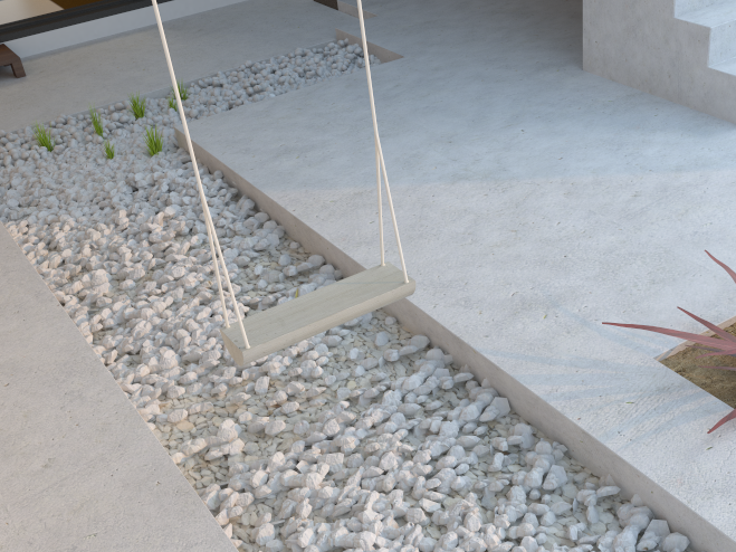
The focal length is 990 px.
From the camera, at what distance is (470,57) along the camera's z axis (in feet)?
15.7

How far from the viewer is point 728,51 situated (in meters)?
3.83

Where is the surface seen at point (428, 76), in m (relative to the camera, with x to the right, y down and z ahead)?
(0.28, -0.91, 4.63)

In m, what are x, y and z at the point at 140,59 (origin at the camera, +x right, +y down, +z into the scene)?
(-1.22, -1.15, 5.55)

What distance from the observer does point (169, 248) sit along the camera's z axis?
142 inches

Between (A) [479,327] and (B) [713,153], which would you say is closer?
(A) [479,327]

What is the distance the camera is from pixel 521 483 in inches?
91.4

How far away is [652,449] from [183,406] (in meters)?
1.33

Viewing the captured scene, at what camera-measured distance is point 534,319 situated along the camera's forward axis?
9.11 feet

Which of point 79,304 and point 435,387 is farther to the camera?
point 79,304

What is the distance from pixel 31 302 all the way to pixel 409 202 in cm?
131

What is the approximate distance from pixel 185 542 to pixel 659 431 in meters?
1.14

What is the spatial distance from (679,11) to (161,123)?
2344 millimetres

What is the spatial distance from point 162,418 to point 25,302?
0.87m

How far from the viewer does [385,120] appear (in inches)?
166

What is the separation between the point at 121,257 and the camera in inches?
142

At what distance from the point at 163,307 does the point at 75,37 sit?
3.21 metres

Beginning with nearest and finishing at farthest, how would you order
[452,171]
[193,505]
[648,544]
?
[648,544] < [193,505] < [452,171]

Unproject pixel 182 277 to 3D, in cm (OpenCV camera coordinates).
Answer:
(-62, 1, 339)

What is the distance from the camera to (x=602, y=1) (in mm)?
4208

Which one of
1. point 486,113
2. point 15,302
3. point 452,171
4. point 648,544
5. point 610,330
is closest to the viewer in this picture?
point 648,544

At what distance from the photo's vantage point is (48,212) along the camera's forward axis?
4026 millimetres

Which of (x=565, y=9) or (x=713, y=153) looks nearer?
(x=713, y=153)
